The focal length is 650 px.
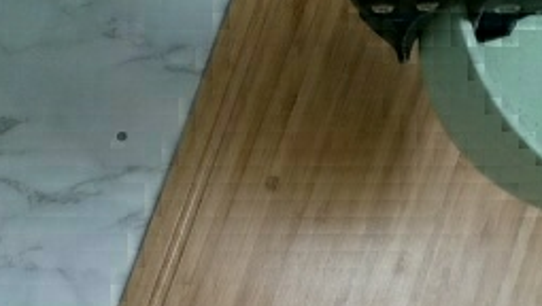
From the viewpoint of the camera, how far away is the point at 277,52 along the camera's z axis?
1.387 ft

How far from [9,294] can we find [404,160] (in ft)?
0.866

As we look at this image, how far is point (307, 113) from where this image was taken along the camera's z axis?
417 mm

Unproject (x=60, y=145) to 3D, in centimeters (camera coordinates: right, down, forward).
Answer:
(-13.6, -0.5, 43.2)

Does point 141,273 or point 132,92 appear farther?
point 132,92

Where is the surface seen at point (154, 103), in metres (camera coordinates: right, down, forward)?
(-0.076, -0.033, 0.434)

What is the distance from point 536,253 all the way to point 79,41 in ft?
1.066

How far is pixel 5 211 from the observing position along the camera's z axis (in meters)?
0.427

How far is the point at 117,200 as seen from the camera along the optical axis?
1.401 ft

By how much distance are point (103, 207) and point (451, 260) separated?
224 mm

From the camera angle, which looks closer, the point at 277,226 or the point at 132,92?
the point at 277,226

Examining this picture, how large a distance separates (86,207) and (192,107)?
0.094 m

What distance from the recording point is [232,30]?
425mm

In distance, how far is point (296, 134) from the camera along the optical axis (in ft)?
1.363

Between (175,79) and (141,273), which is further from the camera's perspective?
(175,79)

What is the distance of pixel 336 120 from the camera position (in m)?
0.417

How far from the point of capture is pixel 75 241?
1.392 feet

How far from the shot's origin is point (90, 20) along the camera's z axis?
44.3cm

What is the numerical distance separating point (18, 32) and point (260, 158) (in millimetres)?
181

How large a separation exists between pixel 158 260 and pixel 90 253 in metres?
0.050

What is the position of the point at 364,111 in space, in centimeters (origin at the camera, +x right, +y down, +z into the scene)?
(6.0, -2.6, 41.7)
